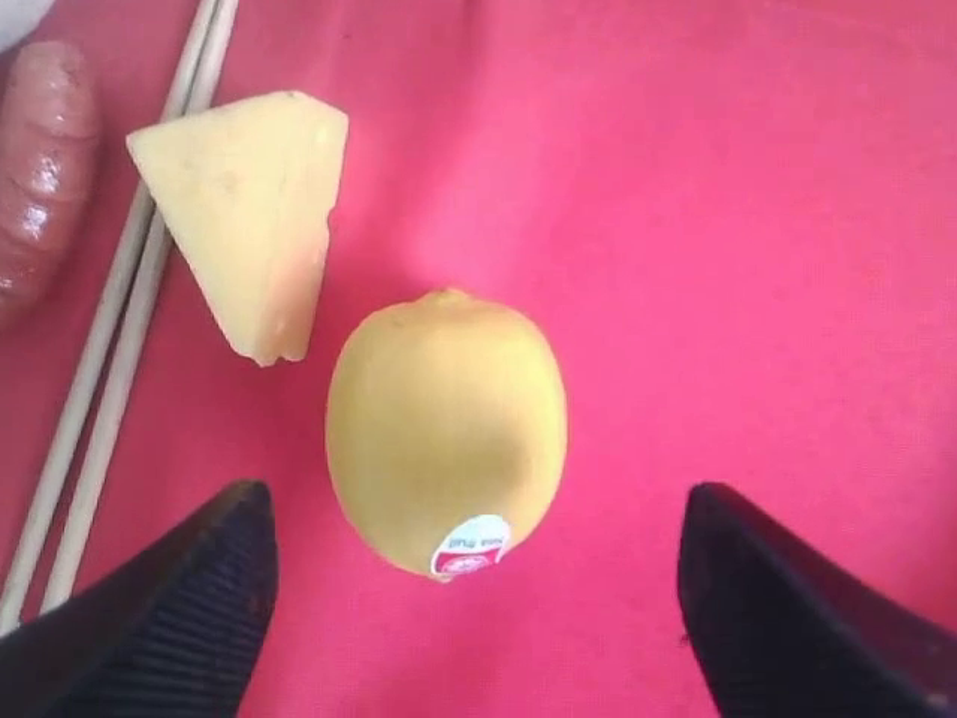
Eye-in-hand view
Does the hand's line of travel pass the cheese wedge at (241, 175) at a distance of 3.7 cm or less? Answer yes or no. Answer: no
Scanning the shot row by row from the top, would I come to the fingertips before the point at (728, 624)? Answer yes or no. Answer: yes
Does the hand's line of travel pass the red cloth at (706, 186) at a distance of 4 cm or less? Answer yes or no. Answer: no
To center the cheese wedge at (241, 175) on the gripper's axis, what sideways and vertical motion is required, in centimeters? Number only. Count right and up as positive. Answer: [-6, 4]
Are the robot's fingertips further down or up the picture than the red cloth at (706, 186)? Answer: down
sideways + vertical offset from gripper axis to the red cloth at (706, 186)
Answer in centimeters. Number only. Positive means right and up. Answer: [6, 4]
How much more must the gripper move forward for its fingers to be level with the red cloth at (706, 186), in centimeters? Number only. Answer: 9
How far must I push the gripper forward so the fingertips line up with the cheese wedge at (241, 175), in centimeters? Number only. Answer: 9
